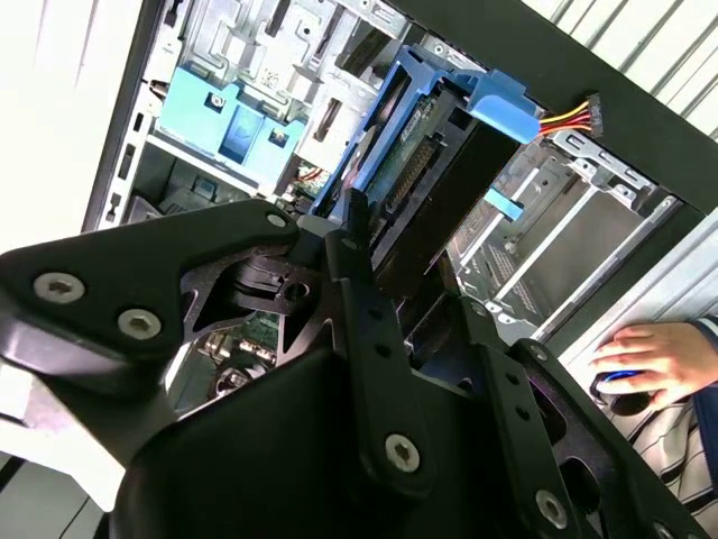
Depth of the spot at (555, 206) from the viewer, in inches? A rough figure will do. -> About 18 in
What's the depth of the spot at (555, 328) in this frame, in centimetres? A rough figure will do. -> About 34 cm
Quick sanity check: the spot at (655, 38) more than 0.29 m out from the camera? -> Yep
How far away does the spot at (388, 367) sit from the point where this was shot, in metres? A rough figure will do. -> About 0.08 m
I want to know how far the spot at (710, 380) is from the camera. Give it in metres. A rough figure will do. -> About 0.50 m
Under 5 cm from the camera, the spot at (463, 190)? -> Nope
